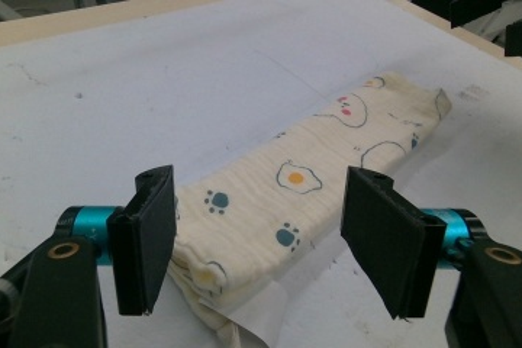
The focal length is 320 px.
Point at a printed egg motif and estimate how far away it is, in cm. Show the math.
Location: (296, 177)
Edges: (279, 172), (321, 187)
Size in pixels = sqrt((321 - 279)^2 + (187 - 172)^2) = 45 px
True size ≈ 2.9 cm
Depth = focal length * true size / size in pixels = 320 * 2.9 / 45 = 20.6 cm
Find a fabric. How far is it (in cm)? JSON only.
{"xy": [264, 206], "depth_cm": 18.8}
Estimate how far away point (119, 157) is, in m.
0.223
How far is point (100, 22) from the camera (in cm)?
33.3
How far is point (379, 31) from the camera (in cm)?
44.4
